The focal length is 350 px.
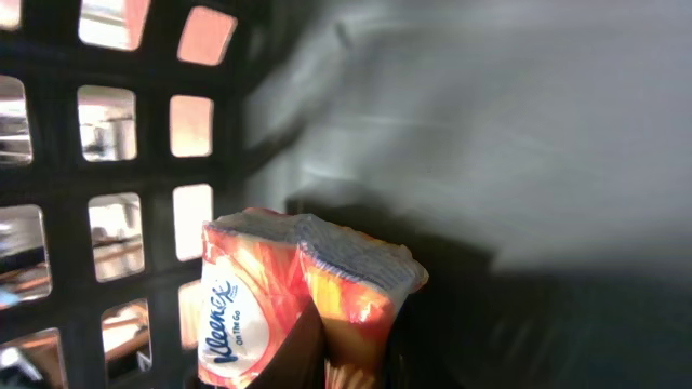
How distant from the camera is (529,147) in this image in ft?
0.262

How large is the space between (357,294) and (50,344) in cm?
8.9

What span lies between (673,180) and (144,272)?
5.38 inches

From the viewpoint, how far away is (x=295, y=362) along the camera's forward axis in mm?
63

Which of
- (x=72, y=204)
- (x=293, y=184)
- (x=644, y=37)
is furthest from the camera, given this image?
(x=293, y=184)

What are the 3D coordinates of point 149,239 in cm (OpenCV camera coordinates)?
(-6.2, 1.4, 11.0)

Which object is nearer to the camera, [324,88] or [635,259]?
[635,259]

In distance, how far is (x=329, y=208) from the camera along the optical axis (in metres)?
0.117

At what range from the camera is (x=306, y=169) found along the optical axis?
0.391 ft

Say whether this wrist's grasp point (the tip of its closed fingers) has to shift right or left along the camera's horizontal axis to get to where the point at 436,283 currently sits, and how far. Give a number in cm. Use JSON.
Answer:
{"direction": "right", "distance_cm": 2.6}

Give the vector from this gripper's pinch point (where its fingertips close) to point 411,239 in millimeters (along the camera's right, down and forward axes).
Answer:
(19, -21, 6)

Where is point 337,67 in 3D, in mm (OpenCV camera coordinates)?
(-3, -38, 106)

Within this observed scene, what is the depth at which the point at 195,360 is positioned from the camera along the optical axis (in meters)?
0.130

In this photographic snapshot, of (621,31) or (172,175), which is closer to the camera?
(621,31)

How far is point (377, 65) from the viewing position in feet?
0.322

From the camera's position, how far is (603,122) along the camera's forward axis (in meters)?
0.071

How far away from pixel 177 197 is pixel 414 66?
83 millimetres

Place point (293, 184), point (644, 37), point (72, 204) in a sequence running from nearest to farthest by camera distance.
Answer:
point (644, 37) → point (72, 204) → point (293, 184)

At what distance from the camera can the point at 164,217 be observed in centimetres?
11.2

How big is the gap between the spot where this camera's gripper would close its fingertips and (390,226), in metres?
0.029

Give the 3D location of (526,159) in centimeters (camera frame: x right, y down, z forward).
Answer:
(4.1, -0.8, 8.1)

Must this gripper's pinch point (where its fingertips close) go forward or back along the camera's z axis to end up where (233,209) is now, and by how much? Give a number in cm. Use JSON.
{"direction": "forward", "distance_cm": 3.4}

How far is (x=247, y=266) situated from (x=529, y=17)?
0.283 ft

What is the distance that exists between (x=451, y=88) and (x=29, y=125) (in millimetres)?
102

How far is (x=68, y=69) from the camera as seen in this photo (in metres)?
0.083

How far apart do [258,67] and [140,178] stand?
0.166ft

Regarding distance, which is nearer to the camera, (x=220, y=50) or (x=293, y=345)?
(x=293, y=345)
